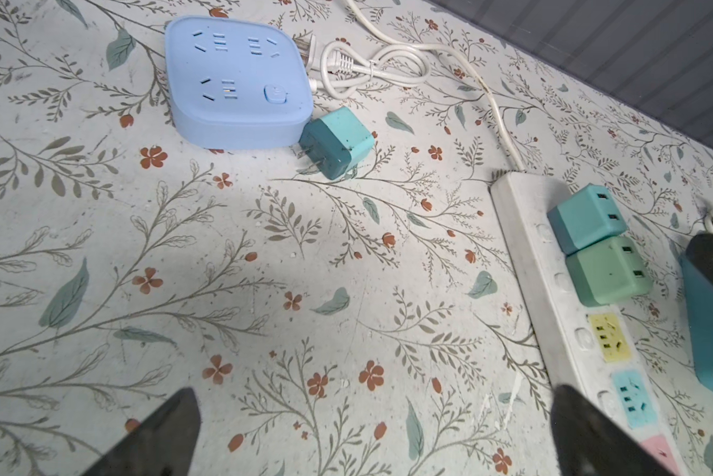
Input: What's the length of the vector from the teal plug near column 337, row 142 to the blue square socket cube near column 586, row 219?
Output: 0.209 m
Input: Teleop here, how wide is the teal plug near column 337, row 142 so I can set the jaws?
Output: 0.049 m
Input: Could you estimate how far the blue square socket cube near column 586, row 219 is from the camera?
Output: 0.289 m
